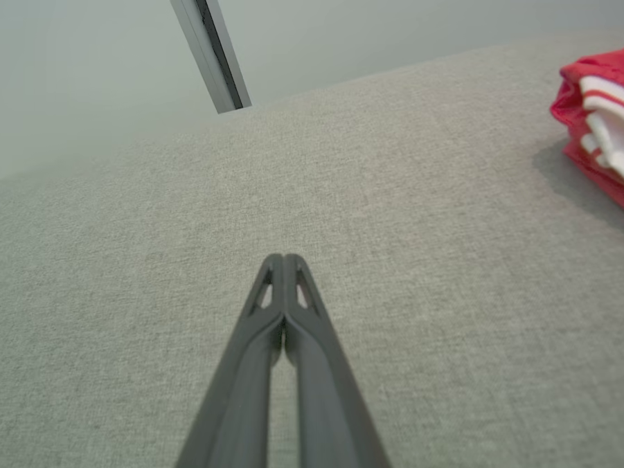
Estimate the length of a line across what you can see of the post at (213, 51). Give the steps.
Actual size: about 7.0 cm
Opposite edges: (194, 58), (231, 45)
Size in the image = sqrt((231 - 194)^2 + (58 - 45)^2) = 39 px
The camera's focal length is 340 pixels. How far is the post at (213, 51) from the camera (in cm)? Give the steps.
Depth = focal length * actual size / size in the image = 340 * 7.0 / 39 = 61.0 cm
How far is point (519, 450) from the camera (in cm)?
10.5
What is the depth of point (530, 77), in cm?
25.7
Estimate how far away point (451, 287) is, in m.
0.146
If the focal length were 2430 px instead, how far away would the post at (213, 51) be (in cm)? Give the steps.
Depth = focal length * actual size / size in the image = 2430 * 7.0 / 39 = 436.2 cm
